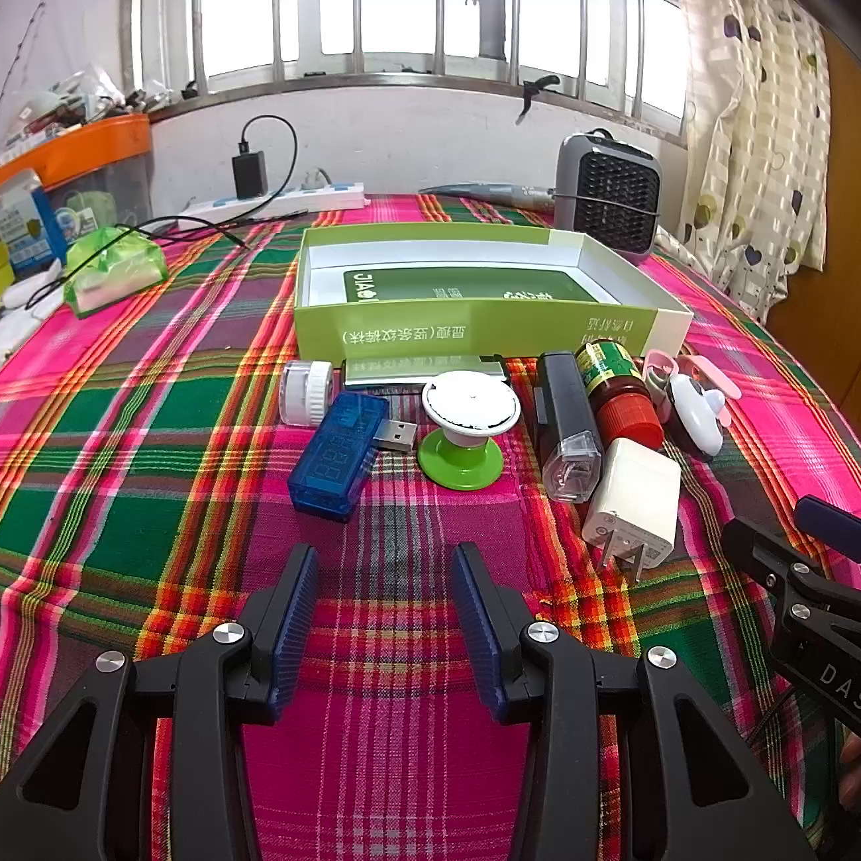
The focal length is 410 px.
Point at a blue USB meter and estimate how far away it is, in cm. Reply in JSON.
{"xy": [326, 479], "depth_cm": 13.4}
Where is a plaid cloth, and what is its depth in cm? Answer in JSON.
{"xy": [106, 501], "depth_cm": 14.4}
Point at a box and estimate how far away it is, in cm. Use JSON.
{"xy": [437, 303], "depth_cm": 17.8}
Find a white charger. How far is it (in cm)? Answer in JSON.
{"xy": [632, 515], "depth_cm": 11.5}
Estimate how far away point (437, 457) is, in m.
0.152
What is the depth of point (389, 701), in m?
0.097
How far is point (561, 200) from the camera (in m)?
0.321
